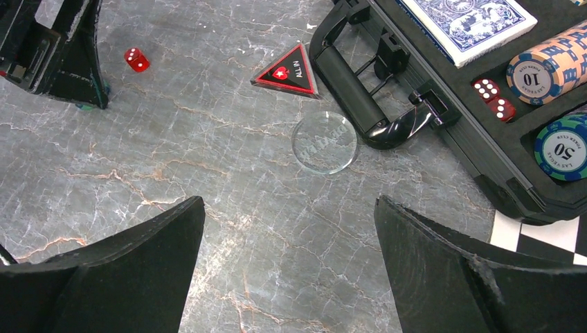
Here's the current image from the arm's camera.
**Robot, how far forward along the gripper's axis is the red triangular marker near <286, 76> from your fingertips?**
16.9 cm

**If the gripper moves 7.6 cm in the direction it points, is it still short of the small red die near <486, 87>, or not? Reply YES or NO.**
YES

**Lateral offset direction of the small red die near <486, 87> relative to the TCP: left or right?**
Right

